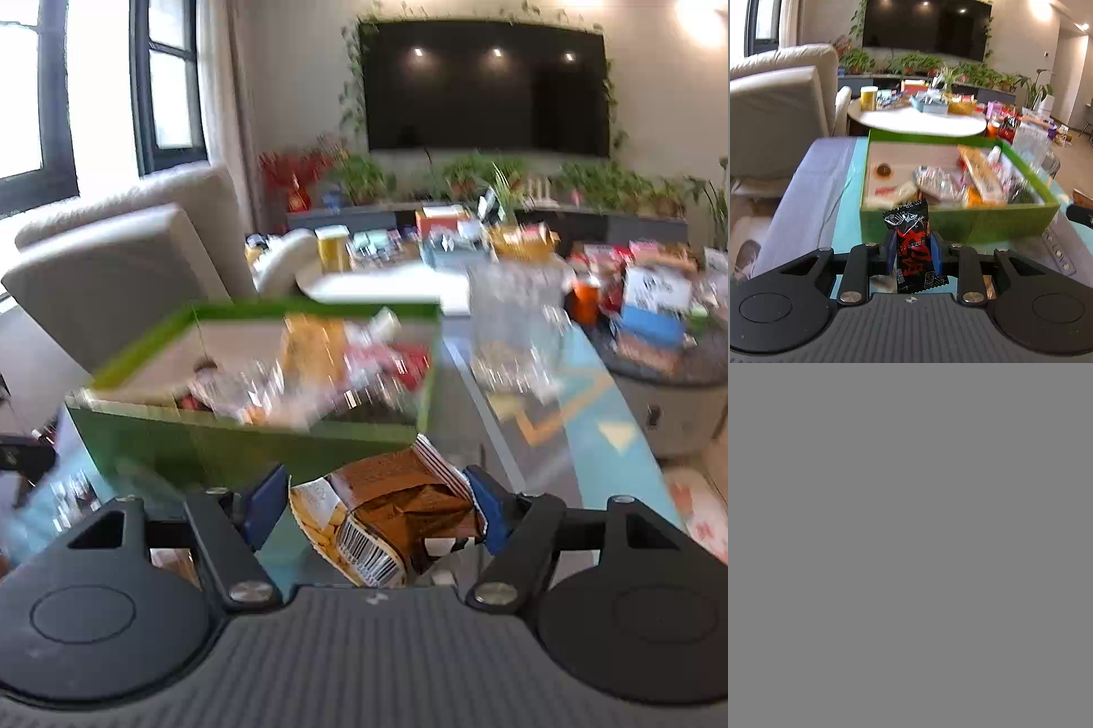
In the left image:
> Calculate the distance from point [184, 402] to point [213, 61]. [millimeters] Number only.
2485
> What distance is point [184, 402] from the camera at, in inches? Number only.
12.8
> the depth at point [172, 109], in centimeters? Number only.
188.3
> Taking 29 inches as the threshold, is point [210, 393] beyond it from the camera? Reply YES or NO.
NO.
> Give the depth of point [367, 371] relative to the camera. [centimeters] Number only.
31.4
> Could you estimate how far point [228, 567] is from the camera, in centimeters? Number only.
6.2
